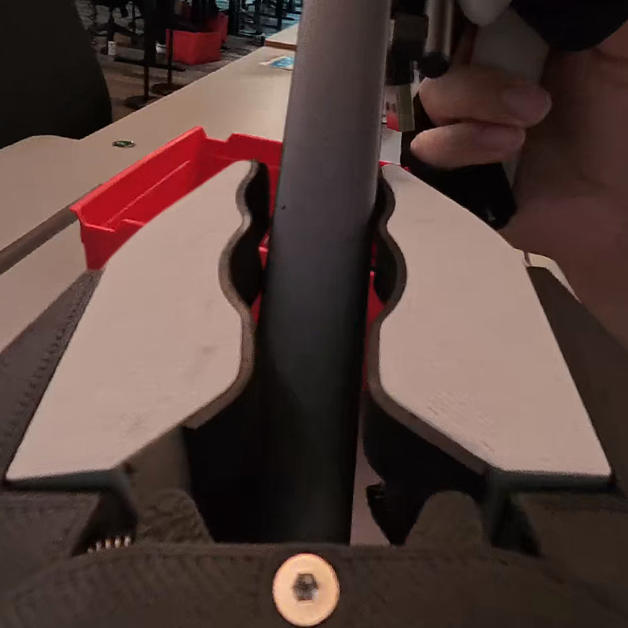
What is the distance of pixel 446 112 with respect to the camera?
6.91 inches

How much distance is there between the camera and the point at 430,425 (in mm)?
72

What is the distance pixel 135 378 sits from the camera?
0.256 feet

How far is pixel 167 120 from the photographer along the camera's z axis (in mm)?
924

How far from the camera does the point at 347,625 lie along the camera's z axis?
54 mm

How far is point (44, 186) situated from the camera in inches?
23.17

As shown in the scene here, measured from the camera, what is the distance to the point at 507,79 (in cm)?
16.5

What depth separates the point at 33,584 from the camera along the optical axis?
57 millimetres

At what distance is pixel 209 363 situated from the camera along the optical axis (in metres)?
0.080
